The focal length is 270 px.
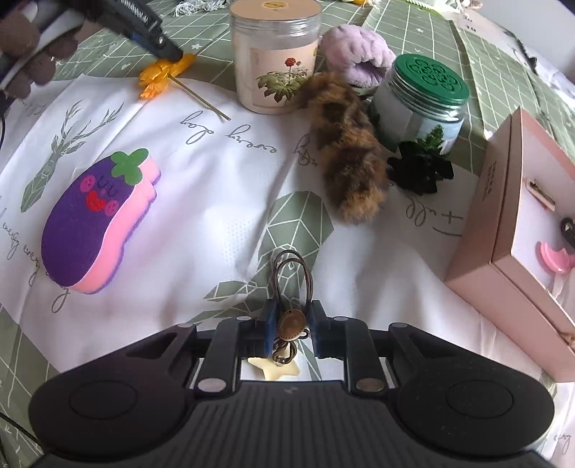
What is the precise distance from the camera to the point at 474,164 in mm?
219

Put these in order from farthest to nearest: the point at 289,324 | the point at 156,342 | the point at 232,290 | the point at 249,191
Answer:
the point at 249,191 > the point at 232,290 > the point at 289,324 > the point at 156,342

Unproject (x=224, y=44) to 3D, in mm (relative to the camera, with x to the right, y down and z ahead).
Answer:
(-85, -258, 266)

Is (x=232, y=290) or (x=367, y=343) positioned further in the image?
(x=232, y=290)

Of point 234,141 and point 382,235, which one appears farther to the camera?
point 234,141

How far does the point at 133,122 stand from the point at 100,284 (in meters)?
0.169

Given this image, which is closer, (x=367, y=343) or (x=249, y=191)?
(x=367, y=343)

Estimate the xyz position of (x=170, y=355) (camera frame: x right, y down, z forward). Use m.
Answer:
(-0.033, 0.030, 0.064)

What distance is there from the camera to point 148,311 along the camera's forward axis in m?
0.157

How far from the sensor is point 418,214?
196mm

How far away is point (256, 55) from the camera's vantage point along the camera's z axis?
6.61 inches

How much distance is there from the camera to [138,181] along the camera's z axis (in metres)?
0.153

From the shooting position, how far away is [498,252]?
122mm

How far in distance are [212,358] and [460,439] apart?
63 millimetres

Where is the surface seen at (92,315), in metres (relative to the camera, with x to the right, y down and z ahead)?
(-0.145, 0.051, 0.152)

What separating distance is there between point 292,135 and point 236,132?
49 mm

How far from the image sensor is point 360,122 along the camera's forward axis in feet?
0.592

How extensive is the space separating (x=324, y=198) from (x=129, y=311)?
0.530ft

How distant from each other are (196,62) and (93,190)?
0.691 ft

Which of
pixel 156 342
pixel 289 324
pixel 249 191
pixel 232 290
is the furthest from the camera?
pixel 249 191

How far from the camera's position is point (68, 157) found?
19.9 centimetres

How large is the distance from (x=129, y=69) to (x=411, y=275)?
1.323 feet

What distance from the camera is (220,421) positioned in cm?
4.3
